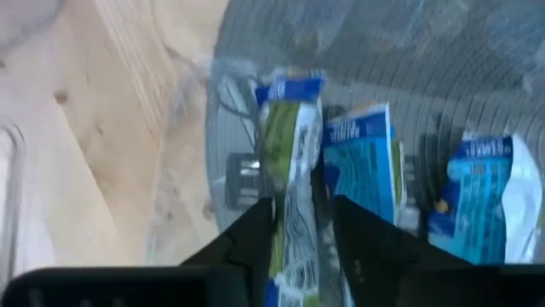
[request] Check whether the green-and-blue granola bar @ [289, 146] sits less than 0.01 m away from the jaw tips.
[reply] no
